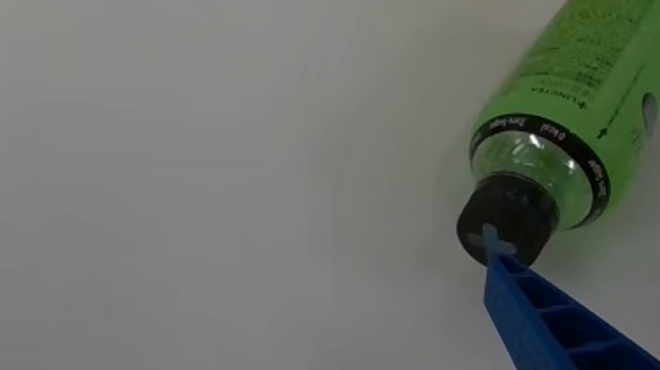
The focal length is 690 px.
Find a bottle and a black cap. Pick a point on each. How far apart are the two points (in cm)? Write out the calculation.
Bottle: pixel (576, 121), depth ≈ 25.9 cm
Black cap: pixel (497, 214), depth ≈ 24.8 cm
Gap across the image ≈ 4.7 cm
Depth gap = 25.9 - 24.8 = 1.1 cm
Straight-line distance = √(gap across the image² + depth gap²) = √(4.7² + 1.1²) = 4.8 cm
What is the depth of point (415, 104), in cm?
35.7
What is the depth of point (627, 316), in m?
0.257
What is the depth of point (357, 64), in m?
0.384
